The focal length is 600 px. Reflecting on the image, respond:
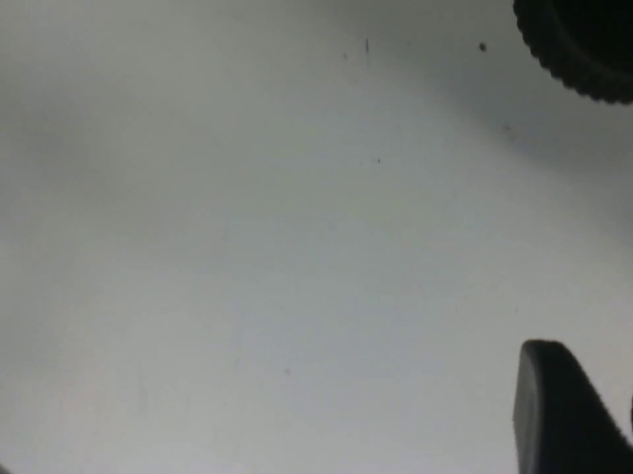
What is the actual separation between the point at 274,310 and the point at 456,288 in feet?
0.336

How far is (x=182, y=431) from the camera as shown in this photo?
0.350 m

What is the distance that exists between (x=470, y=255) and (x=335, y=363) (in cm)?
9.6

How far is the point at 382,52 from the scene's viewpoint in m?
0.323

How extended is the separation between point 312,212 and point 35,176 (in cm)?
16.7

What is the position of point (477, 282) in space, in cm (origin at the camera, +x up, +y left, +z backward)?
(-2.4, -8.7, -31.9)

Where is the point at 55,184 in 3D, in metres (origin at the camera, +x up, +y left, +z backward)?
(0.031, 0.153, -0.361)

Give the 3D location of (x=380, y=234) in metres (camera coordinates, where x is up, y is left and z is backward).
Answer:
(0.001, -0.035, -0.328)

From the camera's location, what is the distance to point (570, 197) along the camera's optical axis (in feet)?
1.017

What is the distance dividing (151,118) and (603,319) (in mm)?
273

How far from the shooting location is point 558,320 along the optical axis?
312 millimetres

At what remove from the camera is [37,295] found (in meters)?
0.364

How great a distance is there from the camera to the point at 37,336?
36.5 cm

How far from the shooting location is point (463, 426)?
323mm

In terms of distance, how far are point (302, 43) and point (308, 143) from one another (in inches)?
2.13

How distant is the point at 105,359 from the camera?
14.08 inches

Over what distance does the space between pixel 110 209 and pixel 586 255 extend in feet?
0.876

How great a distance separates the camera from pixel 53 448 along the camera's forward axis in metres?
0.364
